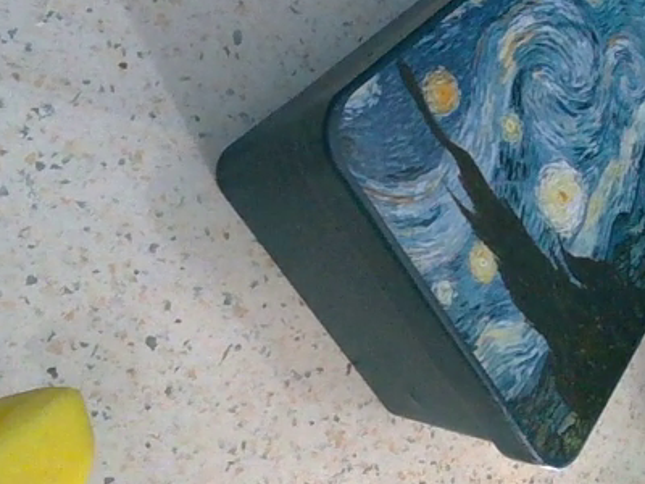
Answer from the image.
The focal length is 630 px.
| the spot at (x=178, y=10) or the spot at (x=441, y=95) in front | The spot at (x=441, y=95). |
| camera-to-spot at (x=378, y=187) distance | 6 in. |
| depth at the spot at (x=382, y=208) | 6 in. |
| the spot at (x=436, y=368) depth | 7 in. |
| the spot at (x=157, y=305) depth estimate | 8 in. |
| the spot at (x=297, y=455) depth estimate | 9 in. |
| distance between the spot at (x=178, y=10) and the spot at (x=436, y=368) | 6 in. |
